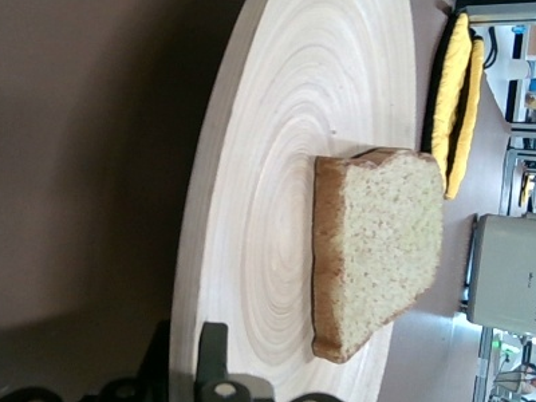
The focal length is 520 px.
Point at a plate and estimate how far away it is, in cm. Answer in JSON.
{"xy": [324, 117], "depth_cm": 27.5}
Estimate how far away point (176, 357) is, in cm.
13.0
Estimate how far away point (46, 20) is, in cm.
15.0
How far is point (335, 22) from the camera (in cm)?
24.9
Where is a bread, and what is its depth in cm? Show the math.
Pixel: (378, 251)
Edges: (376, 331), (379, 147)
Size in pixels = sqrt((379 - 376)^2 + (331 - 147)^2) = 184 px
Physical size ≈ 11.3 cm
Distance from the camera = focal length * physical size / size in pixels = 520 * 11.3 / 184 = 31.9 cm
